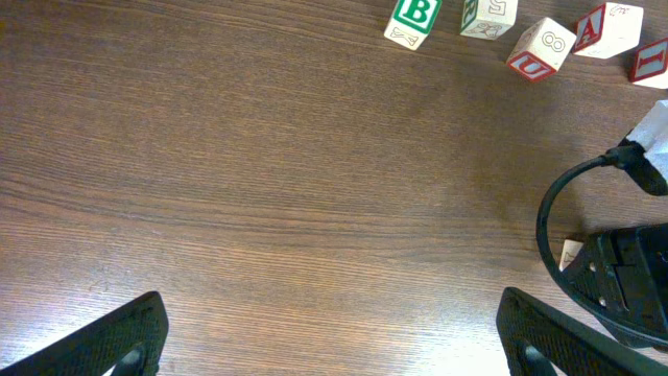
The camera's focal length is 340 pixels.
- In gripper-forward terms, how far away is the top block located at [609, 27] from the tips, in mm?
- Approximately 217 millimeters
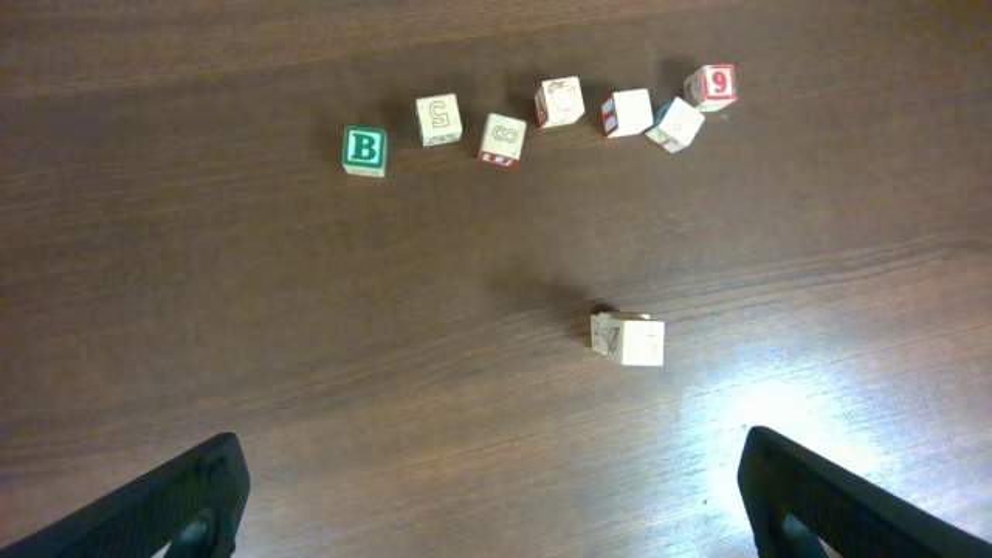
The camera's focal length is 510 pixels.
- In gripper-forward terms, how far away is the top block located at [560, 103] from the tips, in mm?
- Approximately 350 millimeters
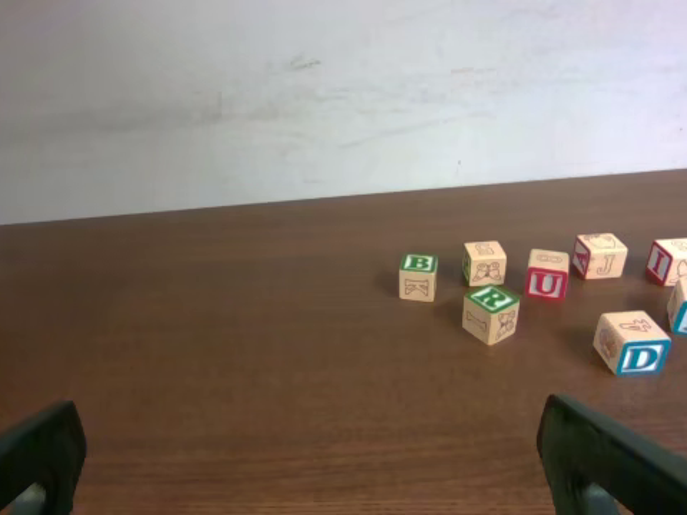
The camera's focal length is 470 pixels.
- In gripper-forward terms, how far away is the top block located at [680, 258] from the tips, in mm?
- Approximately 264 millimeters
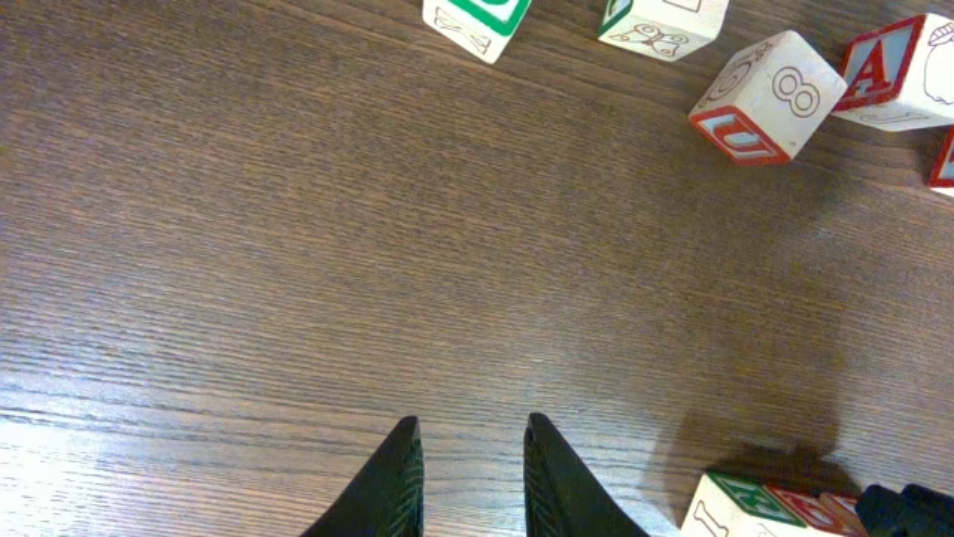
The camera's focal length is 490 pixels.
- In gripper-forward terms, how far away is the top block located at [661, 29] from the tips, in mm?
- Approximately 104 millimeters
